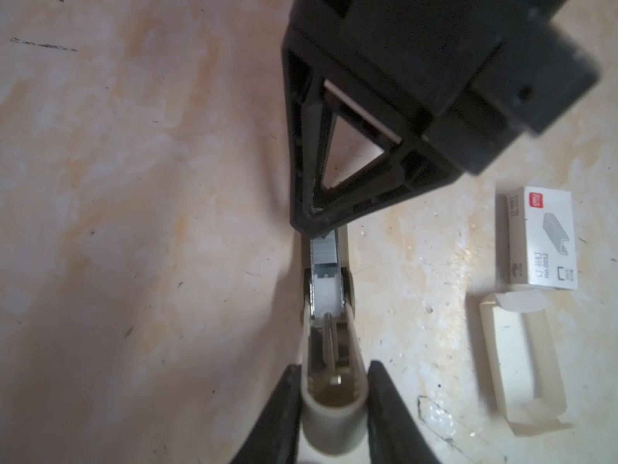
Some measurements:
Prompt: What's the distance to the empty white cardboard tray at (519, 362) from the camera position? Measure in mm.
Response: 140 millimetres

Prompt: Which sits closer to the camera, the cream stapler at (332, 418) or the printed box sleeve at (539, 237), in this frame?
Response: the cream stapler

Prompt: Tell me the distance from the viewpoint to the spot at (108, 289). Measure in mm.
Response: 158 millimetres

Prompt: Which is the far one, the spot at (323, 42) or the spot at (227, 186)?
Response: the spot at (227, 186)

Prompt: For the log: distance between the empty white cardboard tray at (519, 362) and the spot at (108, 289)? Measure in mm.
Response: 237 millimetres

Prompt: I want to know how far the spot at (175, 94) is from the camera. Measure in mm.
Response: 178 millimetres

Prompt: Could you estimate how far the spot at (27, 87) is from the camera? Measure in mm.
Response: 182 millimetres

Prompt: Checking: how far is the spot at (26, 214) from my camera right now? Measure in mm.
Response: 167 millimetres

